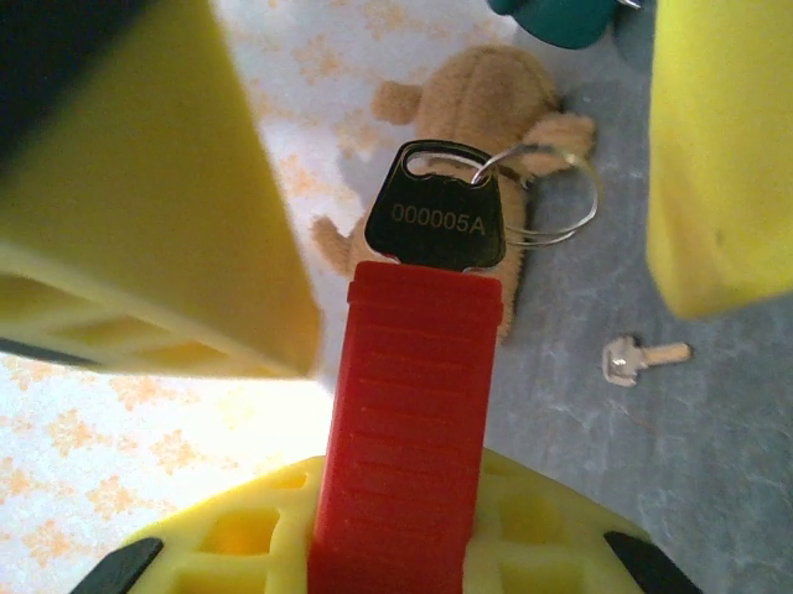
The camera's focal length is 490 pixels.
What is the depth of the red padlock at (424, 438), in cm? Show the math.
Physical size ≈ 1.9 cm
Opposite edges: (330, 424), (482, 447)
Apparent size = sqrt((482 - 330)^2 + (447 - 424)^2) = 154 px
Distance from the camera = focal length * physical size / apparent size = 490 * 1.9 / 154 = 6.0 cm
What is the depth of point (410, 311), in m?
0.063
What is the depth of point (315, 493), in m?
0.074
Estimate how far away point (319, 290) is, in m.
0.596
